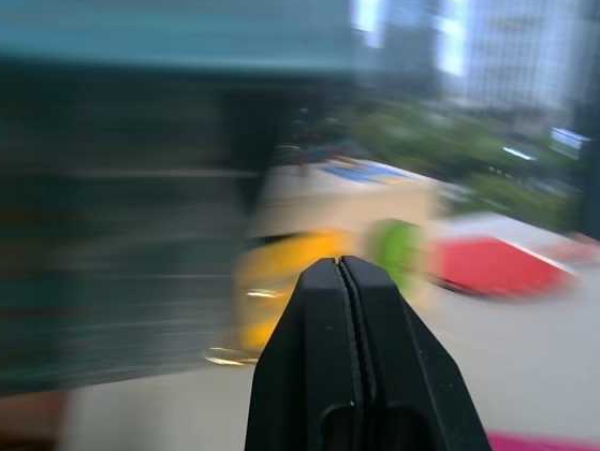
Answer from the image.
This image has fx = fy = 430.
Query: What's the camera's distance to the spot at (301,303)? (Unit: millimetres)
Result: 75 millimetres
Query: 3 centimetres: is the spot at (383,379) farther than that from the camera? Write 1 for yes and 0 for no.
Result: 1
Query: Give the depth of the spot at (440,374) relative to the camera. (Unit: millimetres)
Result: 63 millimetres
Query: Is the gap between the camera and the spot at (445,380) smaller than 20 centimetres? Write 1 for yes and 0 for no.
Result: 1
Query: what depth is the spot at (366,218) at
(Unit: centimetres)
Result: 29 centimetres
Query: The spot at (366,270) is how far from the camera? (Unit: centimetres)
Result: 8 centimetres
